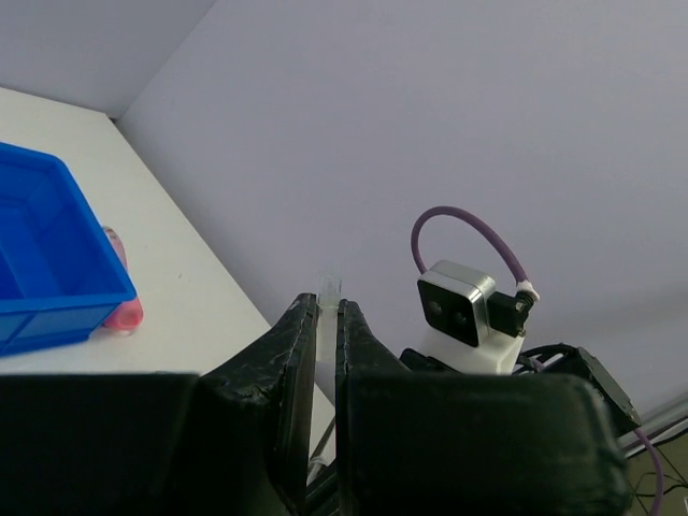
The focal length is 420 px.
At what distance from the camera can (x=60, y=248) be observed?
0.456 meters

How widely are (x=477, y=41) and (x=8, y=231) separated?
2.203 ft

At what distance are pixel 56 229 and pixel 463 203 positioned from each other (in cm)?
55.8

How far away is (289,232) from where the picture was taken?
763 mm

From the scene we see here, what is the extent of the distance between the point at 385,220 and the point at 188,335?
0.359 meters

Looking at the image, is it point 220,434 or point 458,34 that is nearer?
point 220,434

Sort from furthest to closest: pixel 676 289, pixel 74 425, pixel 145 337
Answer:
pixel 676 289 > pixel 145 337 > pixel 74 425

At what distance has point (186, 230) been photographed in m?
0.743

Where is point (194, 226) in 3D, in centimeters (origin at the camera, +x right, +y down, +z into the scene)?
(-28.8, -6.8, 81.0)

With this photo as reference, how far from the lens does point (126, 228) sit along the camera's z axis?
618 millimetres

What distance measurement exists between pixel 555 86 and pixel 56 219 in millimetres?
684

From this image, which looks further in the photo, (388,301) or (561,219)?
(388,301)

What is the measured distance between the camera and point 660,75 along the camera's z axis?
1.912ft

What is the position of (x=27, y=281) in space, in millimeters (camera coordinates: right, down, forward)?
(-327, 20, 431)

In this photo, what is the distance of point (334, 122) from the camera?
71.6 centimetres

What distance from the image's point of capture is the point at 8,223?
0.458 m

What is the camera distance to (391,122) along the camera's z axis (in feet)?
2.269

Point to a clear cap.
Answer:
(327,288)
